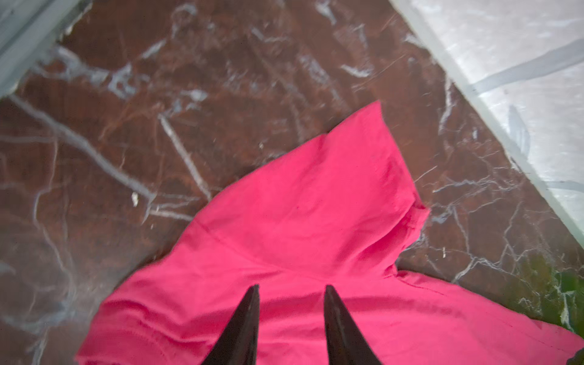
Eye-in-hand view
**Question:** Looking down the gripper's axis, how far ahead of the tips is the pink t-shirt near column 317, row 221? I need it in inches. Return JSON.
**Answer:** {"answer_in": 4.0}

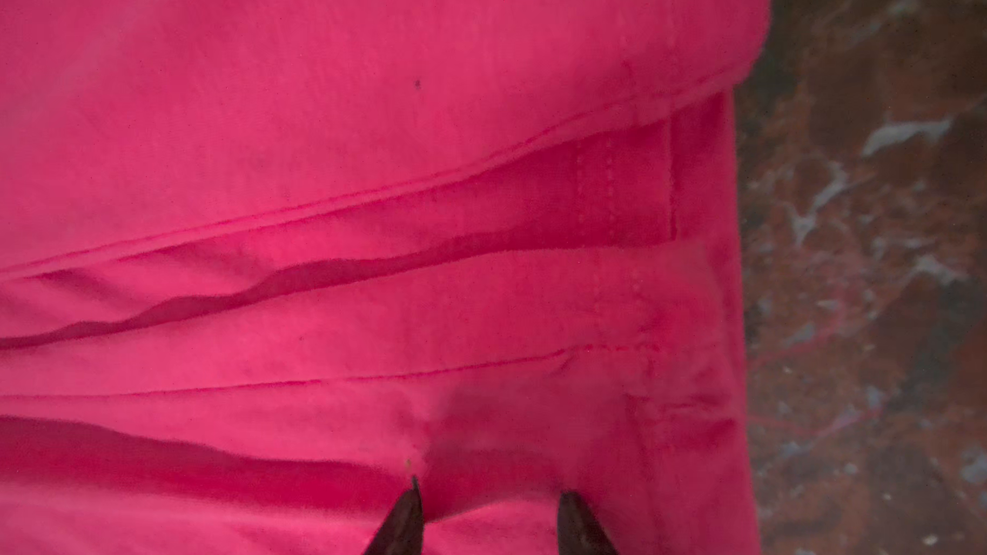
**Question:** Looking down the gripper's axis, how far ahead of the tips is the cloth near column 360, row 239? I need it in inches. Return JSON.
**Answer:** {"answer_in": 0.9}

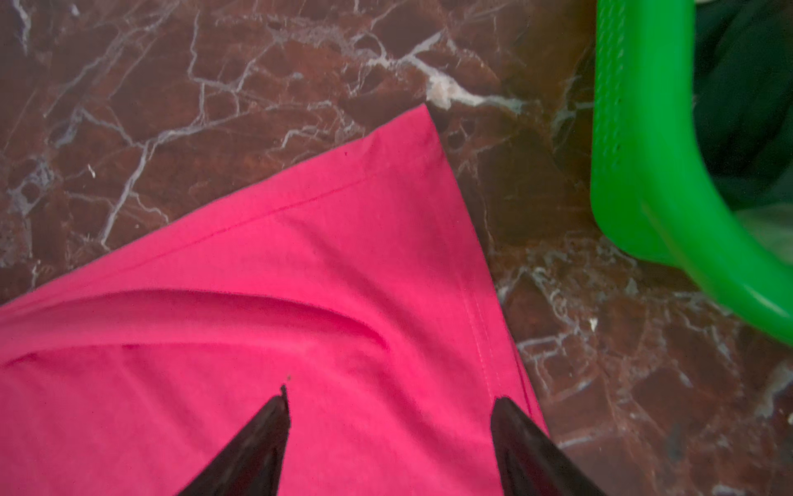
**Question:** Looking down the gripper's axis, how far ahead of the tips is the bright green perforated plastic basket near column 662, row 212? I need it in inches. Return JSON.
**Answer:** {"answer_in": 0.5}

